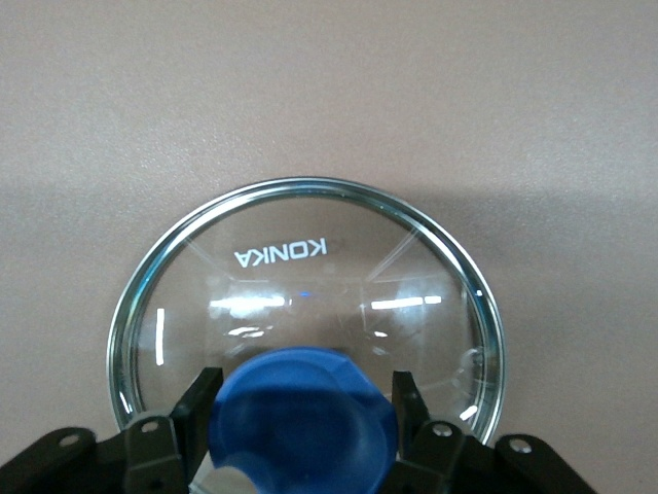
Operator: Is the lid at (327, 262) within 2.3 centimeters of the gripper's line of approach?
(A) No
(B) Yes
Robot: (A) No
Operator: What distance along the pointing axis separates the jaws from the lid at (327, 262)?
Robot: 1.7 centimeters
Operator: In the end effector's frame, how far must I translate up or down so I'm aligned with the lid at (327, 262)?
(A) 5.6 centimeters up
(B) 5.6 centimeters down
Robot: (A) 5.6 centimeters up
